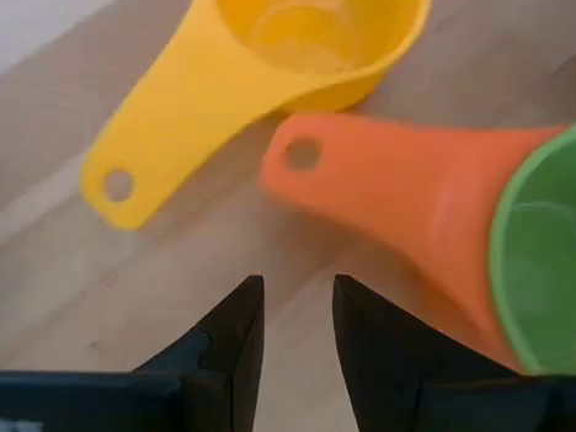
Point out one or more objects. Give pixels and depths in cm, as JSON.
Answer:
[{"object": "yellow cup", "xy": [293, 44], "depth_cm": 16.6}]

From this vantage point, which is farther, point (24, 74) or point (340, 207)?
point (24, 74)

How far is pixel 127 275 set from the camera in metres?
0.143

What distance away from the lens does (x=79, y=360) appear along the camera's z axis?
0.135 m

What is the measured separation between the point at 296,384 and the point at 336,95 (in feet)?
0.336

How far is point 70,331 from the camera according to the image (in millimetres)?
136

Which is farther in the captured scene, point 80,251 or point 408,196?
point 80,251

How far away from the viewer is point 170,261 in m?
0.146

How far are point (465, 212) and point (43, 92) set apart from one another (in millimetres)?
160

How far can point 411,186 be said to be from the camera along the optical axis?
0.110 meters

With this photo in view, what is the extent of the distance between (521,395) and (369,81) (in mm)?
114

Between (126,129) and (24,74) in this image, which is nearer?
(126,129)

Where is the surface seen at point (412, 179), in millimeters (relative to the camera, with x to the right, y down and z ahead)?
(34, -10, 111)

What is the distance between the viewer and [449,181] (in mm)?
110

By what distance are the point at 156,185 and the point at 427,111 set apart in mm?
115

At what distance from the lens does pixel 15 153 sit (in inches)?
5.80

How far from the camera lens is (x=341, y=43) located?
0.164 m

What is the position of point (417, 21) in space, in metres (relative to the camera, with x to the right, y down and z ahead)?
(0.041, -0.061, 0.129)
